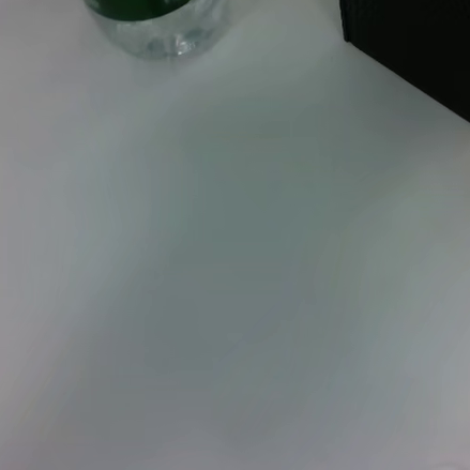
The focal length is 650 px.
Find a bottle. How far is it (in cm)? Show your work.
Pixel: (158, 6)
Edges: (89, 7), (226, 7)
Size in pixels = 226 - 89 = 137 px
Actual size ≈ 5.6 cm
Depth = focal length × actual size / size in pixels = 650 × 5.6 / 137 = 26.6 cm
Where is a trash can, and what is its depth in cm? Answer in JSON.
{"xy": [464, 26], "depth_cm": 20.8}
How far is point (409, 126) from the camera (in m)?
0.250
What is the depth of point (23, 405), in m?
0.224
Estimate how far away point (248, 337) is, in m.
0.222
